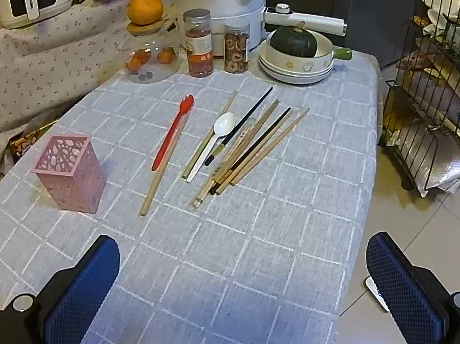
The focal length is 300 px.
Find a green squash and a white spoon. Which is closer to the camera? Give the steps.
Green squash: at (293, 41), depth ~ 59.7 cm
White spoon: at (222, 127), depth ~ 54.0 cm
Comparison: 54.0 < 59.7
Closer to the camera: white spoon
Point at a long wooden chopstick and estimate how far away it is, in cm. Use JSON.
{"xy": [178, 132], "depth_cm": 54.5}
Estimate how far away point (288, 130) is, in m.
0.551
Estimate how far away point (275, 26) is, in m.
0.792
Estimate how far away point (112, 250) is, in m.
0.103
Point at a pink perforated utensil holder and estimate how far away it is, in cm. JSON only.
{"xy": [80, 167], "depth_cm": 37.0}
